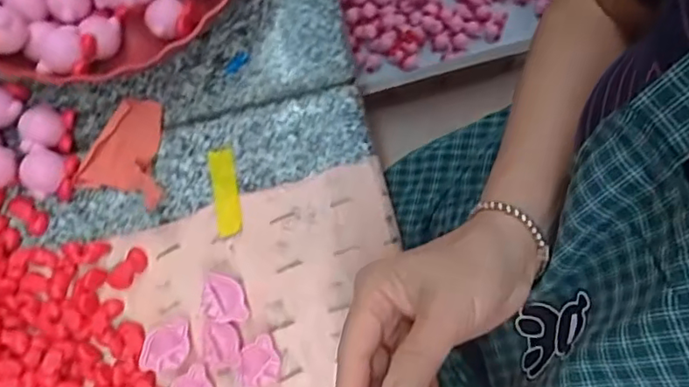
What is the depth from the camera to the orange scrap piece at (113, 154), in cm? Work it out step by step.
Opposite edges: (148, 99), (148, 209)
Actual span across the line of sight: about 7.5 cm
Apparent span = 209 - 99 = 110 px
Focal length: about 570 px
Distance from the camera = focal length * actual span / apparent span = 570 * 7.5 / 110 = 38.9 cm
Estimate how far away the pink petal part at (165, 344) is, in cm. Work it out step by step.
Opposite edges: (166, 323), (166, 376)
Actual span across the line of sight: about 3.5 cm
Apparent span = 376 - 323 = 53 px
Distance from the camera = focal length * actual span / apparent span = 570 * 3.5 / 53 = 37.6 cm
